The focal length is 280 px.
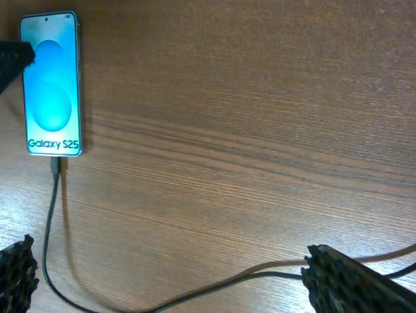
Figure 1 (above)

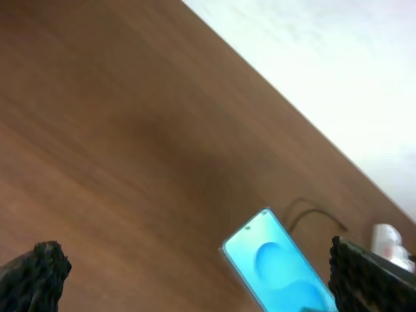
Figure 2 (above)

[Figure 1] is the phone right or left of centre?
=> left
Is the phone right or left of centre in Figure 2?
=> right
